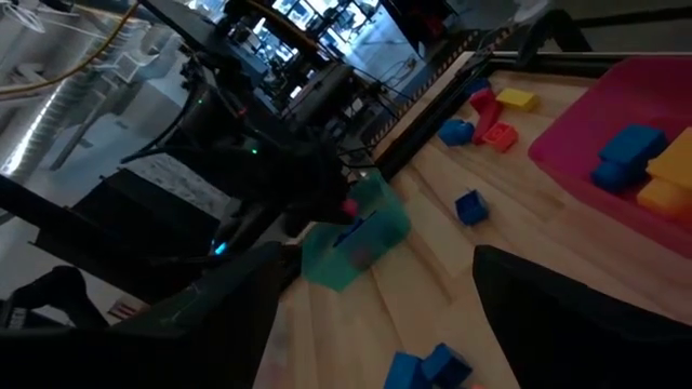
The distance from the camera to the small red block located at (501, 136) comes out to 18.3 inches.
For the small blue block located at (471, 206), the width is 1.4 inches.
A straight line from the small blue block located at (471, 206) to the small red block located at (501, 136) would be 4.5 inches long.
